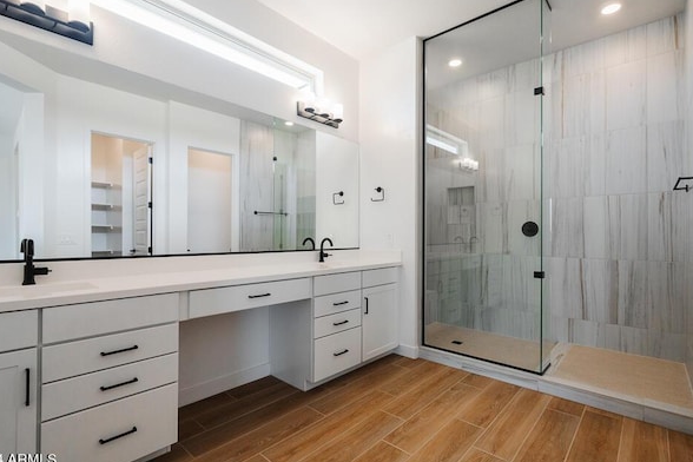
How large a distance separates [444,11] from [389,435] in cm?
298

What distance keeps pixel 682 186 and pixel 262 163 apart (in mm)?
3132

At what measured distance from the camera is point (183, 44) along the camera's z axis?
6.70ft

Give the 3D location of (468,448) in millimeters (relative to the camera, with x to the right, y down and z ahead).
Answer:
(615, 1098, 1656)

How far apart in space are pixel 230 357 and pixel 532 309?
2328 mm

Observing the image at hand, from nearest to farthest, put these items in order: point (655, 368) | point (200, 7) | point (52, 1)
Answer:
1. point (52, 1)
2. point (200, 7)
3. point (655, 368)

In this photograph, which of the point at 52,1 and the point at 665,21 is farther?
the point at 665,21

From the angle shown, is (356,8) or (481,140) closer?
(356,8)

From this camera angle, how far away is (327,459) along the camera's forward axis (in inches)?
61.7

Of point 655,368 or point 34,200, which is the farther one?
point 655,368

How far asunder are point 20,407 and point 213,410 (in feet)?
3.43

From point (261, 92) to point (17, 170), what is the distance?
1.50 metres

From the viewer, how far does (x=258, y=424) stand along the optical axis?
73.0 inches

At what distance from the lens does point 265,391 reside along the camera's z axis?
88.4 inches

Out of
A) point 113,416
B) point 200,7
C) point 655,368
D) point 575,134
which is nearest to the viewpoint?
point 113,416

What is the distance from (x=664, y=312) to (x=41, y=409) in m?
3.94

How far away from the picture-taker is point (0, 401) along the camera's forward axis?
1106 millimetres

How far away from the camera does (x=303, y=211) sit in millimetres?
2770

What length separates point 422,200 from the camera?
2956mm

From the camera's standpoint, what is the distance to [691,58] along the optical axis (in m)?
2.10

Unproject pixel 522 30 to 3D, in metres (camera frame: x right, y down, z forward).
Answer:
(1.40, -1.60, 2.61)

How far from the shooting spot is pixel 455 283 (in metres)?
3.03

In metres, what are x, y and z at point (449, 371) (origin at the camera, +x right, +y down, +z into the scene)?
(0.82, 1.12, 2.59)
